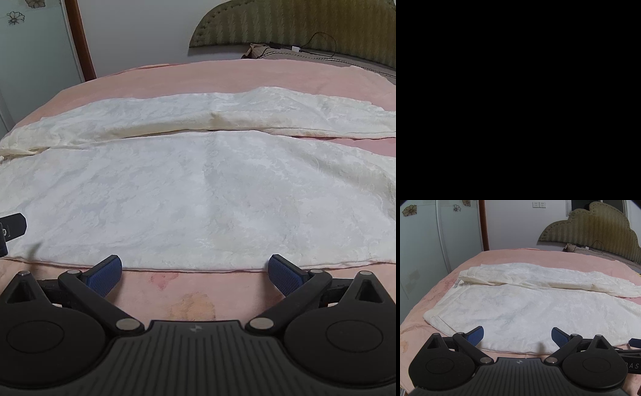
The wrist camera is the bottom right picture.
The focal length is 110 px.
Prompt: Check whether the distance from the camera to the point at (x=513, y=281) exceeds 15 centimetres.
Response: Yes.

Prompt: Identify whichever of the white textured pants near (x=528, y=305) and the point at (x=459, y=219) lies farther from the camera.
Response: The point at (x=459, y=219).

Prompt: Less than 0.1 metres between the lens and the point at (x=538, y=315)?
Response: No.

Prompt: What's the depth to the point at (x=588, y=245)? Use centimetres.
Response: Approx. 120 centimetres.

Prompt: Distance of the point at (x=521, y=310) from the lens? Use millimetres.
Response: Approx. 247 millimetres.

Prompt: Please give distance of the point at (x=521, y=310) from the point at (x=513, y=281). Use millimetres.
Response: Approx. 128 millimetres.

